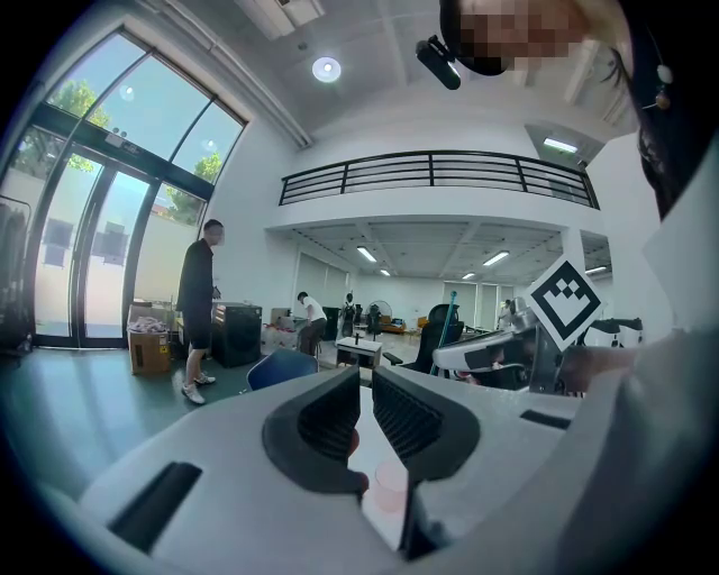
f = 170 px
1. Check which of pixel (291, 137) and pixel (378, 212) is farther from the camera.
Pixel (291, 137)
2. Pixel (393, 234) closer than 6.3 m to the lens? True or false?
True
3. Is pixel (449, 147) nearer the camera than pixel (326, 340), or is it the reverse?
Pixel (449, 147)
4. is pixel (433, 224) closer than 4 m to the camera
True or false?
True
